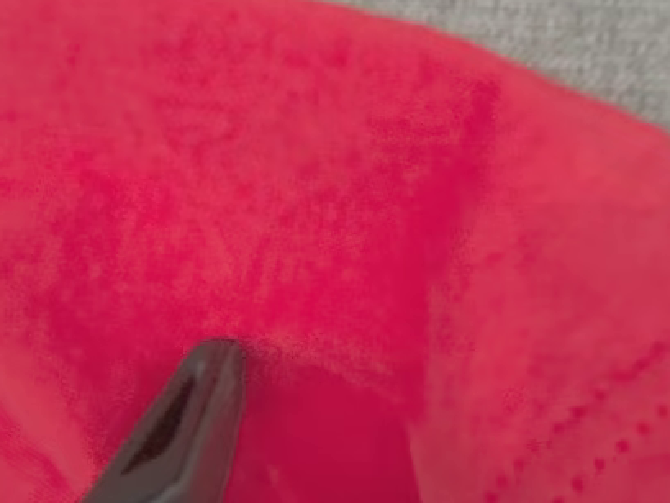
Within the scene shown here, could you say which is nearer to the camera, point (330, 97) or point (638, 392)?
point (638, 392)

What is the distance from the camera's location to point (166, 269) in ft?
0.364

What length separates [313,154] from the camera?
0.324ft

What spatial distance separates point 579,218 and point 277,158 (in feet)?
0.126

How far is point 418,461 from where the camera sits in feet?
0.312

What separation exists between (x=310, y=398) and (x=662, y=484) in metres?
0.046

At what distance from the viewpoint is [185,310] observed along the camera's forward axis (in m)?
0.111

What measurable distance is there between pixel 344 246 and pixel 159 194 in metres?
0.028

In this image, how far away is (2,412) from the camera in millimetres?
122

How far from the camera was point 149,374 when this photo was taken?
11.3 cm

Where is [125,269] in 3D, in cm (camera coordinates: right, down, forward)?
(-2.9, 0.3, 11.3)

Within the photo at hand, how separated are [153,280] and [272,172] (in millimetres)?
24

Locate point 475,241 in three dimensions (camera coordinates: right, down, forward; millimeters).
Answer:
(15, -1, 87)

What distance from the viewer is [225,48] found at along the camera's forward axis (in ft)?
0.335

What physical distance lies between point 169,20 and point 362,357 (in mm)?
50

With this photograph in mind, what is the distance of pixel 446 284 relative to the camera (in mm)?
91

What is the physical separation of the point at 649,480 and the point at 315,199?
0.050m

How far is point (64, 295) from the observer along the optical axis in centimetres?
11.6

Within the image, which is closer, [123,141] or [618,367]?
[618,367]

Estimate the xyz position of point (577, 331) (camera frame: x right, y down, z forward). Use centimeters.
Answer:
(2.4, 0.8, 8.0)

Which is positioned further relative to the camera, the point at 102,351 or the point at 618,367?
the point at 102,351
